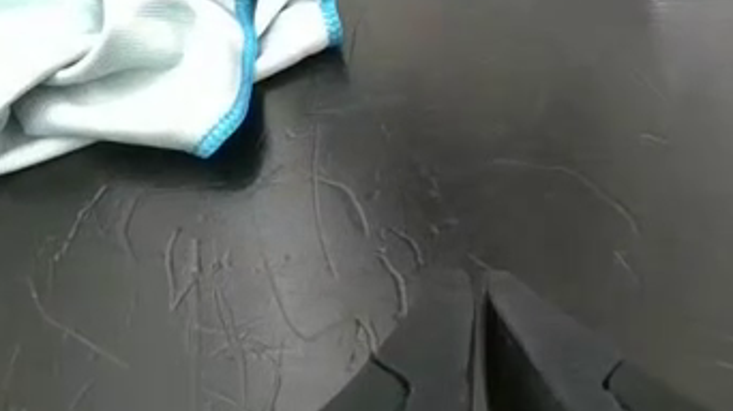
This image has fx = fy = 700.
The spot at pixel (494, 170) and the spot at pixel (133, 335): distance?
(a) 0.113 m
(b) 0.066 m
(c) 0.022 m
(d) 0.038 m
(a) 0.113 m

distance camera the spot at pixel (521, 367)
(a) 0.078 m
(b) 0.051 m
(a) 0.078 m

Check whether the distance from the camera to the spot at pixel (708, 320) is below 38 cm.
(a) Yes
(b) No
(a) Yes

